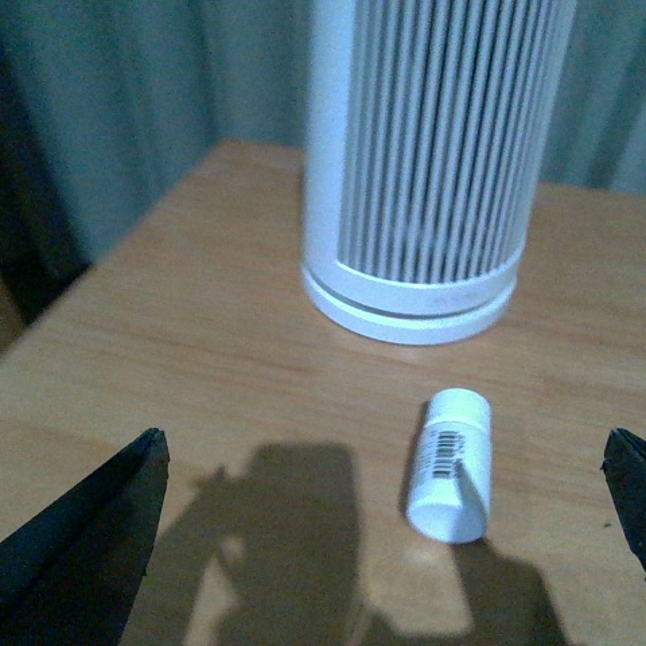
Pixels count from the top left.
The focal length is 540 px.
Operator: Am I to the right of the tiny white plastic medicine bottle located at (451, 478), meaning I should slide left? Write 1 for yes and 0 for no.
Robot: 0
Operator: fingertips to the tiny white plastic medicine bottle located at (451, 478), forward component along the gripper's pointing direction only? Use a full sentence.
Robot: The forward offset of the tiny white plastic medicine bottle located at (451, 478) from the gripper's fingertips along the approach axis is 56 mm.
